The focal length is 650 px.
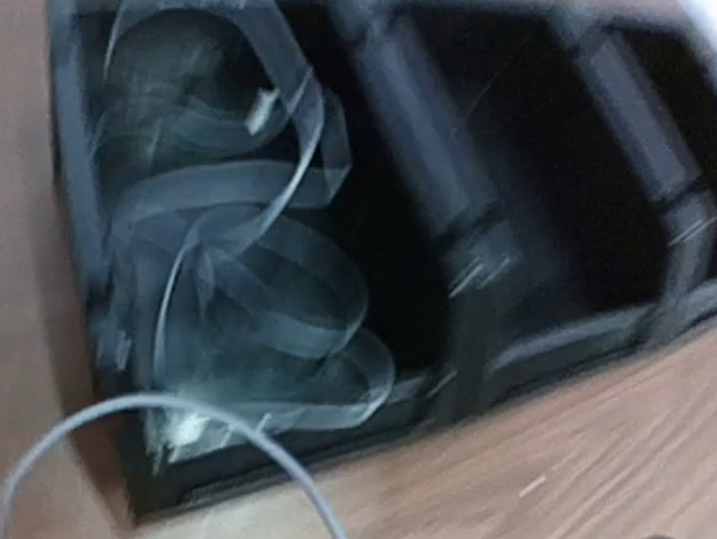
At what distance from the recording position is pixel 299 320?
0.262 meters

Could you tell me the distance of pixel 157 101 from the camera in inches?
10.46

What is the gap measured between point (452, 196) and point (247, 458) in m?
0.109

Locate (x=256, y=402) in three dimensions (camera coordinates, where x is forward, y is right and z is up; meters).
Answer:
(0.242, -0.039, -0.050)

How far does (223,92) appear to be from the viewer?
0.279 metres

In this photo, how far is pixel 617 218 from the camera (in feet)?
0.946

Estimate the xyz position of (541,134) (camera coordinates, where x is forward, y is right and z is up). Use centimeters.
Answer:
(32.2, 9.4, 7.0)

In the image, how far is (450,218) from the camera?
213 millimetres

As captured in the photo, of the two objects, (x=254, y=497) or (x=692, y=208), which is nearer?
(x=254, y=497)

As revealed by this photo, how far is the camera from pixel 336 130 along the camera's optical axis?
261 millimetres

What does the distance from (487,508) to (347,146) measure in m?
0.160

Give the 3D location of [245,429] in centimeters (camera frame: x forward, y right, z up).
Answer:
(19.4, -3.5, -4.9)

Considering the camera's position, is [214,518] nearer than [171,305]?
Yes

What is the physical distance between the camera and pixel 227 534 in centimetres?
21.9

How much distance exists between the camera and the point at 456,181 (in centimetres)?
22.0

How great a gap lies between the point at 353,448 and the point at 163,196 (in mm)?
132

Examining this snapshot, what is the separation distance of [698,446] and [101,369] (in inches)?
11.99

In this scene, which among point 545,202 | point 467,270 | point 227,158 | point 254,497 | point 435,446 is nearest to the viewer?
point 467,270

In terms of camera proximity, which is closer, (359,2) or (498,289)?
(498,289)

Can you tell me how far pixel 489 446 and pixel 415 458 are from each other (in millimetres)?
36

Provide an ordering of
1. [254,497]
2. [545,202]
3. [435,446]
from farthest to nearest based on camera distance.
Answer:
[545,202] → [435,446] → [254,497]

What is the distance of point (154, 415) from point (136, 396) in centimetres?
1.2

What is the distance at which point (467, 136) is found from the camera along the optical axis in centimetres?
34.3
